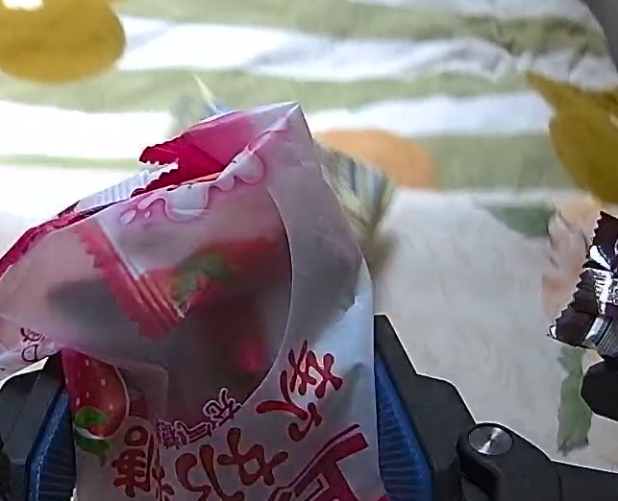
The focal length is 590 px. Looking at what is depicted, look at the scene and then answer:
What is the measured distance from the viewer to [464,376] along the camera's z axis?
0.334 metres

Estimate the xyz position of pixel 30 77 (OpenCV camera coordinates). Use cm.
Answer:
(-30.2, -18.6, 57.3)

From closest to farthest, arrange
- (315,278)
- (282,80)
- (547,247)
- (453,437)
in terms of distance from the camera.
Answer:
1. (453,437)
2. (315,278)
3. (547,247)
4. (282,80)

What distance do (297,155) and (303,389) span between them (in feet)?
0.139

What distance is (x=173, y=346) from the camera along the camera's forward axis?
0.098 m

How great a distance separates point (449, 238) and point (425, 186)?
23.4 centimetres

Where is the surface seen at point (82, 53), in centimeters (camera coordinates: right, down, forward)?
(-25.6, -22.3, 61.0)

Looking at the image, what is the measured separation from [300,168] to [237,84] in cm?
58.1

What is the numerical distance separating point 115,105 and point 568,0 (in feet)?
2.448

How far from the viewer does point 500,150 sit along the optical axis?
0.632m

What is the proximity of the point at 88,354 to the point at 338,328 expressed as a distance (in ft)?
0.147

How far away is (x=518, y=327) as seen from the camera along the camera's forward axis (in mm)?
360

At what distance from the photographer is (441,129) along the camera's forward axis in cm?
66.0

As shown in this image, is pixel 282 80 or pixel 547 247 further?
pixel 282 80

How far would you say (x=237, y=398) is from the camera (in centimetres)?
10.3

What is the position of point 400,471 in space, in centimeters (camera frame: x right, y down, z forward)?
(1.5, 3.6, 9.1)

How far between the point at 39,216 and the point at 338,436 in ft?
0.877

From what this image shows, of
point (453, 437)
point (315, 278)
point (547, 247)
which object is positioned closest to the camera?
point (453, 437)

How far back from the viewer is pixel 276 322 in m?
0.104

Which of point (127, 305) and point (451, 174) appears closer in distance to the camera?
point (127, 305)

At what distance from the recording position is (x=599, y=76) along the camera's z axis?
2.574ft

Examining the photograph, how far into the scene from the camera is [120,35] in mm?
641
